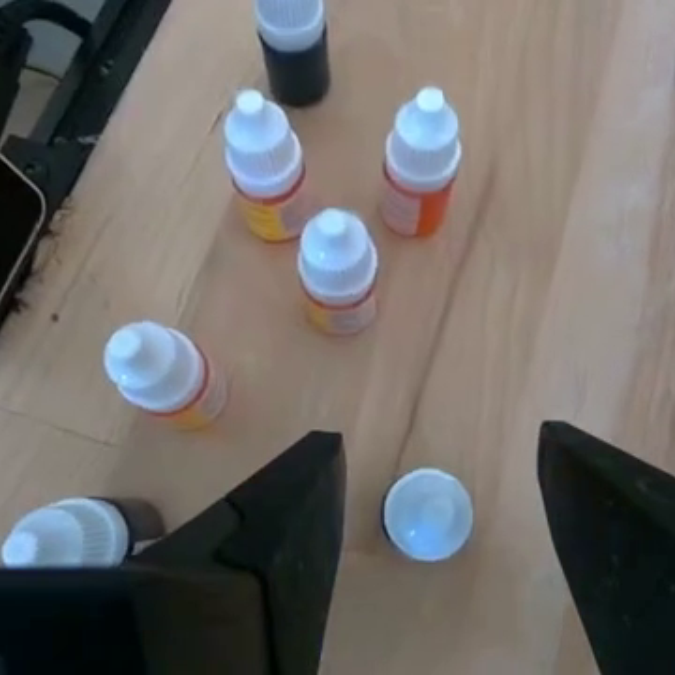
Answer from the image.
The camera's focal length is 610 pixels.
Q1. Determine whether the gripper is lined up with the small white-capped red dropper bottle near 422,141 to a tolerance of 30 millimeters. Return a boolean.
A1. false

Q2. Depth estimate for the small white-capped red dropper bottle near 422,141, please. Give it in mm. Just the number.
A2. 135

